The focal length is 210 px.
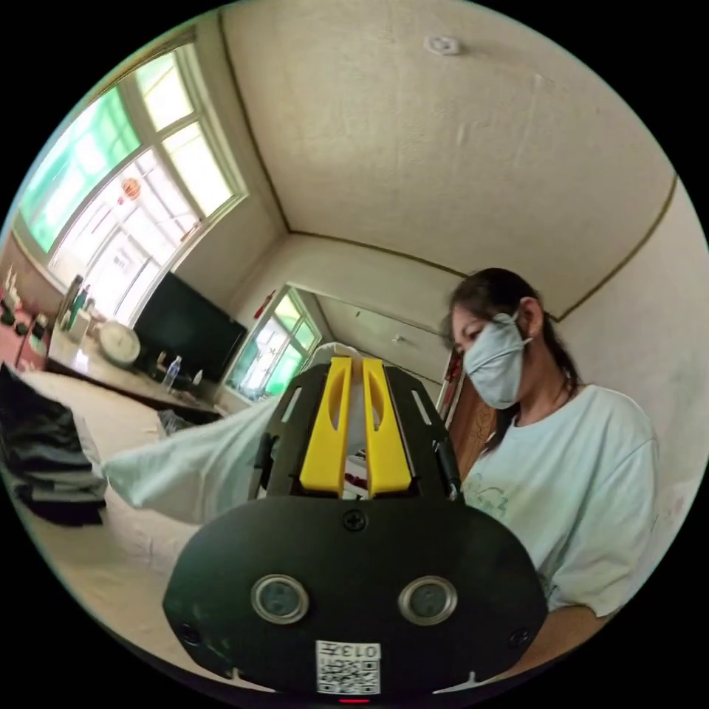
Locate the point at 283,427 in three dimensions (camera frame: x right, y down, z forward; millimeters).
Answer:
(-29, 27, 78)

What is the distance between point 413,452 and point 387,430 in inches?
0.54

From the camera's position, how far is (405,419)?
85 millimetres

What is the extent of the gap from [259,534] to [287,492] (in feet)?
0.059

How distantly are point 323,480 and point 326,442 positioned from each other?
0.050ft

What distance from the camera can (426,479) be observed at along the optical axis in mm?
62

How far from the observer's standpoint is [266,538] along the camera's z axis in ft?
0.129

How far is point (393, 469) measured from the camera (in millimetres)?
67

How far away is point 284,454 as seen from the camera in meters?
0.069

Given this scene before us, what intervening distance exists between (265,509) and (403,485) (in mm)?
44

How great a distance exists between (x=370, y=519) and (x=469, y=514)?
2.9 centimetres

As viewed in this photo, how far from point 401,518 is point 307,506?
0.026 m

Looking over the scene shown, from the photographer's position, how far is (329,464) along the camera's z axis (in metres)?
0.067

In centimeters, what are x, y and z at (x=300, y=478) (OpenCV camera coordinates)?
(-1.9, 4.0, 6.3)

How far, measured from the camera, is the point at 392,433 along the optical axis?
0.079m

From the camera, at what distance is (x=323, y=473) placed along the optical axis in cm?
6.4

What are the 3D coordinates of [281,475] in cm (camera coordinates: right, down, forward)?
(-2.6, 3.9, 6.2)

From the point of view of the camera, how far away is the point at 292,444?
0.073 meters
